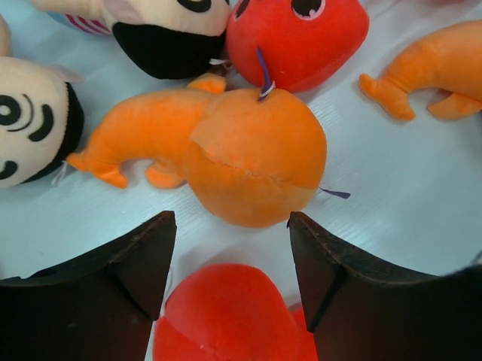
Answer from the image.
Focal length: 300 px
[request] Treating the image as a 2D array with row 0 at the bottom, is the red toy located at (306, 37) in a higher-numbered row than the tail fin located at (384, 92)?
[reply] yes
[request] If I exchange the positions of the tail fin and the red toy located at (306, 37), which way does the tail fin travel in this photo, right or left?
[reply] left
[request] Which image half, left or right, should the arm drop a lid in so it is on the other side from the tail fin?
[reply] left
